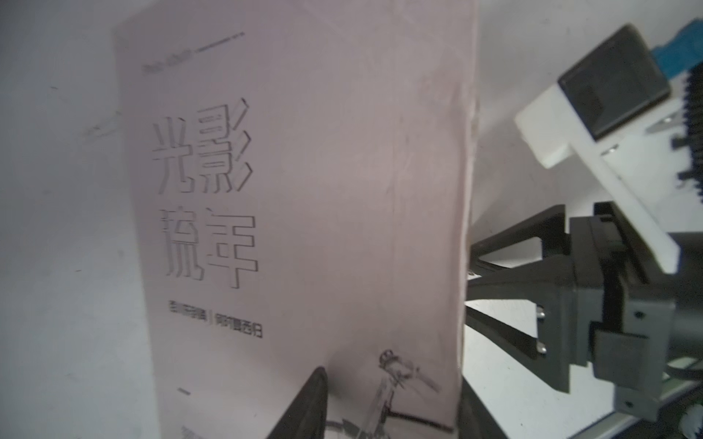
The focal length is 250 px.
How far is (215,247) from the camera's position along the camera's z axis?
11.2cm

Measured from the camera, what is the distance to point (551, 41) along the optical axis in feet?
0.674

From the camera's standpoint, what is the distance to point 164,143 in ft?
0.381

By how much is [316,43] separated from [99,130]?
206mm

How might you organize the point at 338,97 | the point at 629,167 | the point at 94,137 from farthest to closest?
the point at 94,137, the point at 629,167, the point at 338,97

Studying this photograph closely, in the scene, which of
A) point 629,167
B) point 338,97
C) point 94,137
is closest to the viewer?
point 338,97

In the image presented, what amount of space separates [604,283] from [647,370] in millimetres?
34

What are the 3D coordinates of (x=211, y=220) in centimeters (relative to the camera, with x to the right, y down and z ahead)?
(-6.7, -0.1, 11.0)

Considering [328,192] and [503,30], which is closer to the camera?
[328,192]

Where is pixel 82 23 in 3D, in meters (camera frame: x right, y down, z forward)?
(-0.195, -0.132, 0.173)

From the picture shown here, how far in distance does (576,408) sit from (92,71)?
0.487m

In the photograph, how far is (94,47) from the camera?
6.92 inches

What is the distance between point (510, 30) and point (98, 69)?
31.7 cm

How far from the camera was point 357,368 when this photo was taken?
0.096 meters

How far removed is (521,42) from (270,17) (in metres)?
0.215

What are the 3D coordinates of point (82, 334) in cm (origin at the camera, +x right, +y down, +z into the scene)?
(-22.3, 8.4, 19.7)

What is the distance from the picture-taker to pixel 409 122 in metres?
0.070

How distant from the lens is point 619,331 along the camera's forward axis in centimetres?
10.3

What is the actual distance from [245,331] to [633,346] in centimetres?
16.7

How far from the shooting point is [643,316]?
9.4 centimetres

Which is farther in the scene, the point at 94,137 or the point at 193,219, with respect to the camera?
the point at 94,137

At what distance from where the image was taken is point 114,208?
0.620 ft

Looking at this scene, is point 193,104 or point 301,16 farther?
point 193,104
